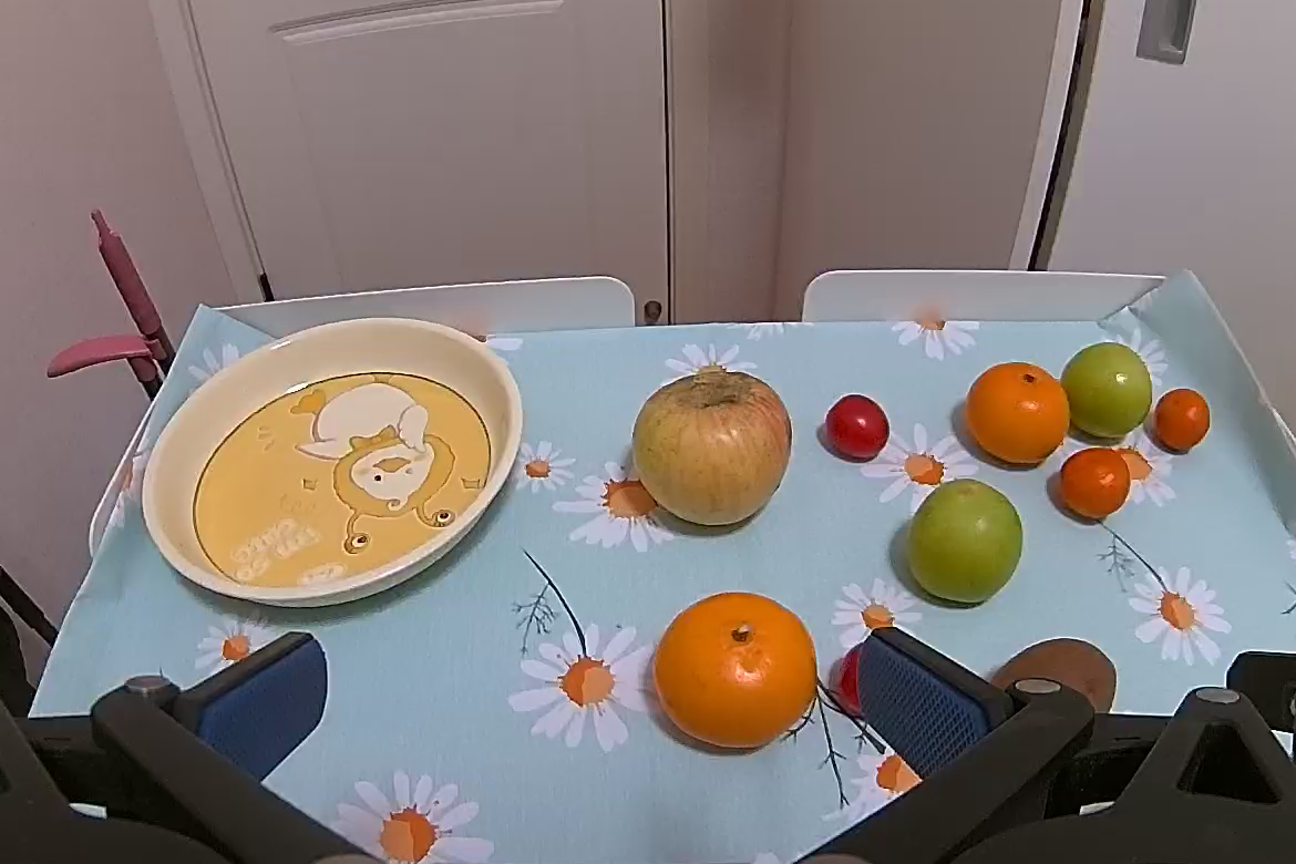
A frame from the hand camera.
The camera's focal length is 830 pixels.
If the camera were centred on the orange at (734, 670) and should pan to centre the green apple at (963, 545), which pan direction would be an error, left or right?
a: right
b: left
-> b
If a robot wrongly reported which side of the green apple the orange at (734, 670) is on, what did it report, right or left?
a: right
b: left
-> a
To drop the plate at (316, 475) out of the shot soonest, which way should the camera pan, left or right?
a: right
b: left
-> a
